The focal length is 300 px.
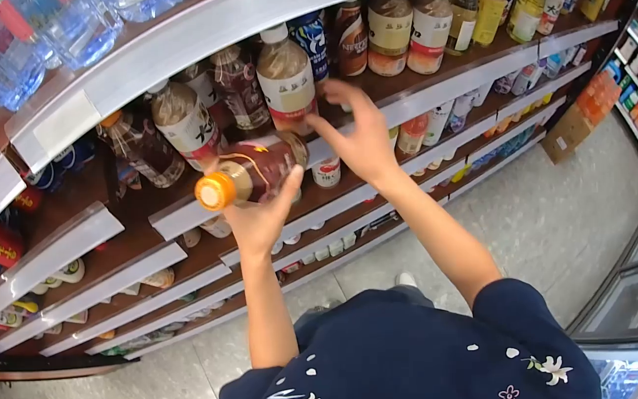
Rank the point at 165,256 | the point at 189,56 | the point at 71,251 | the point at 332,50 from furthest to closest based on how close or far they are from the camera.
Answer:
the point at 165,256, the point at 332,50, the point at 71,251, the point at 189,56

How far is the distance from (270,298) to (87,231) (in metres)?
0.262

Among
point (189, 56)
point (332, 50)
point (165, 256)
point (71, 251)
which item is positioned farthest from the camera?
point (165, 256)

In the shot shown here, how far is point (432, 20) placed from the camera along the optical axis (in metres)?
0.371

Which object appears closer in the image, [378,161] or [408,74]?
[378,161]

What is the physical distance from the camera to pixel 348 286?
1.524 m

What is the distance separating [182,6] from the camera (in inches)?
7.00

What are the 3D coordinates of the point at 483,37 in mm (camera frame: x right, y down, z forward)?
(340, -321, 475)

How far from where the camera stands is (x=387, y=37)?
0.403 meters

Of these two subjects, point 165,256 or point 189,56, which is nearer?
point 189,56

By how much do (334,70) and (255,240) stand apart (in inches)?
12.87

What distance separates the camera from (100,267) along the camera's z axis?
499mm

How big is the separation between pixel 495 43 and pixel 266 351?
73.4cm

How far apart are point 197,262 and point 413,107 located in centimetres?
69.4

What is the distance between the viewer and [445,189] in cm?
140.6

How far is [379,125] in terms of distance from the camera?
1.131 ft

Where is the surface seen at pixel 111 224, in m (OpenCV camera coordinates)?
(-0.269, 0.032, 0.326)

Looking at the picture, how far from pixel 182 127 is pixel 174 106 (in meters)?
0.029

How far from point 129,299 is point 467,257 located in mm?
871

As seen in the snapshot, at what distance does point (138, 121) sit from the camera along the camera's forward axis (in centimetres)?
30.8

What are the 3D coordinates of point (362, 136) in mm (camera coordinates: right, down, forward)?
(52, -73, 343)

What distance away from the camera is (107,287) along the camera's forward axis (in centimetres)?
51.4

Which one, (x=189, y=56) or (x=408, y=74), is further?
(x=408, y=74)
